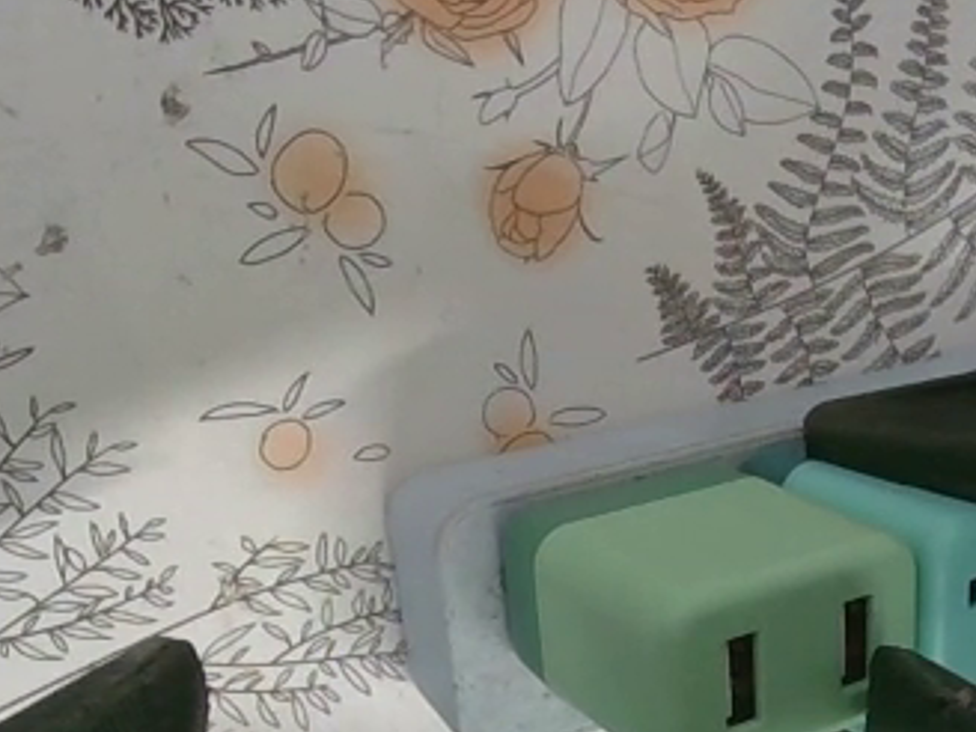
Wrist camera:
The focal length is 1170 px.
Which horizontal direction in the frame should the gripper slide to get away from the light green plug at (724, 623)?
left

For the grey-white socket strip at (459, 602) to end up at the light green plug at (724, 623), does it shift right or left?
right

